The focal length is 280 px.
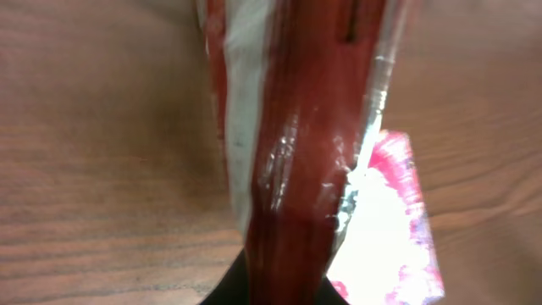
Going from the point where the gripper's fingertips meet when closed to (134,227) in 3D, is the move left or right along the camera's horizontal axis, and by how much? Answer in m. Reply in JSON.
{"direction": "left", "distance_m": 0.094}

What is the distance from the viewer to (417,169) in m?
0.277

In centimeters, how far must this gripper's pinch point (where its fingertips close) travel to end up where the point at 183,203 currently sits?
12.3

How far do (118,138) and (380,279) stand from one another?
0.200m

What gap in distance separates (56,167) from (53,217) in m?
0.032

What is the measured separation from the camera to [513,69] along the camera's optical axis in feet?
1.191

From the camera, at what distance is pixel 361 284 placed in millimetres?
167

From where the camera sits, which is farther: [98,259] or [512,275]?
[512,275]

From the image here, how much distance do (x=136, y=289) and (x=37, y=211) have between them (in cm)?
7.9

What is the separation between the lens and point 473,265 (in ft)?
0.916

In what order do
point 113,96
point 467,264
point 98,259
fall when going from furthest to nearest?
point 467,264 > point 113,96 > point 98,259

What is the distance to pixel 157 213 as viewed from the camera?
19.3cm

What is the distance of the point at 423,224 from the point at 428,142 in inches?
4.87

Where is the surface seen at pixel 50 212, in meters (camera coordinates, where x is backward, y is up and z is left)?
(-0.173, -0.037, 0.142)

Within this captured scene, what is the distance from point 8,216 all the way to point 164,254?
95 mm

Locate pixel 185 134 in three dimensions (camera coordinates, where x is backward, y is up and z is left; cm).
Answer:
(-20.9, 1.5, 6.7)

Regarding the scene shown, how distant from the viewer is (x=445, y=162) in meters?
0.292

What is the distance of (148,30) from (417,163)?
0.903ft

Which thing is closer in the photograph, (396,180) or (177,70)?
(396,180)

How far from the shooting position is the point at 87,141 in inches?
7.36

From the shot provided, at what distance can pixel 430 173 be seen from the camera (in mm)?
282

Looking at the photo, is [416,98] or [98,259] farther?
[416,98]

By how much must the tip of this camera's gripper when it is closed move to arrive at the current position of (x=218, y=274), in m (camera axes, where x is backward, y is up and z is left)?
(-0.104, -0.055, 0.039)

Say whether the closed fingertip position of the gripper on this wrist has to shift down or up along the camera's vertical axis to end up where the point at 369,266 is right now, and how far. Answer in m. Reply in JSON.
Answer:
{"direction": "down", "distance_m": 0.037}

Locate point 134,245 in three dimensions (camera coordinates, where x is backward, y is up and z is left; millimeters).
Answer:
(-185, -62, 94)

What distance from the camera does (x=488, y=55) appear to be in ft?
1.150

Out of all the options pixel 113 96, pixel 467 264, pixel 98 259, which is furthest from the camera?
pixel 467 264
